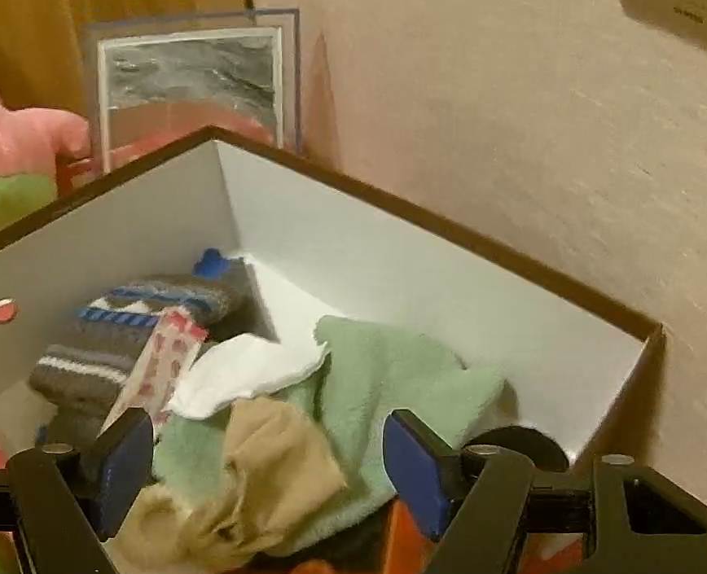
How far is the point at <425, 91> from where the picture was taken?
A) 74.9 inches
B) 15.6 inches
C) 164.2 inches
D) 34.2 inches
B)
how much further back is the point at <90, 384> compared to the point at <695, 350>
A) 3.2 inches
B) 1.8 inches
C) 5.7 inches
D) 1.0 inches
A)
Estimate depth: the point at <519, 374>.
A) 19.0 inches
B) 13.2 inches
C) 27.5 inches
D) 9.1 inches
B)
Depth to the point at <78, 517>, please.
A) 9.8 inches
B) 5.2 inches
C) 1.5 inches
D) 2.8 inches
D)
What's the distance from my viewpoint to the point at <371, 354>?
A) 6.4 inches
B) 13.1 inches
B)
In this picture, how far from the camera is the point at <648, 37>?
A) 32.0 inches
B) 8.5 inches
C) 16.5 inches
B)
Estimate the real-world distance between the point at <425, 91> and the point at <648, 37>.
A) 7.8 inches
B) 16.6 inches
C) 3.6 inches
A)
